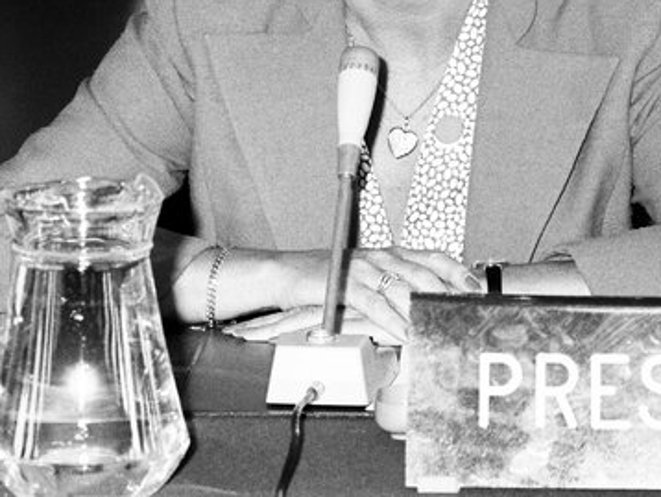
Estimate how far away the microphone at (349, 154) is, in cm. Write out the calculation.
Edges: (362, 45), (329, 341)
Actual size parallel to the image plane: about 17.8 cm
Size in pixels = sqrt((362 - 329)^2 + (341 - 45)^2) = 298 px
Focal length: about 4700 px
Distance = focal length * actual size / size in pixels = 4700 * 17.8 / 298 = 280.7 cm
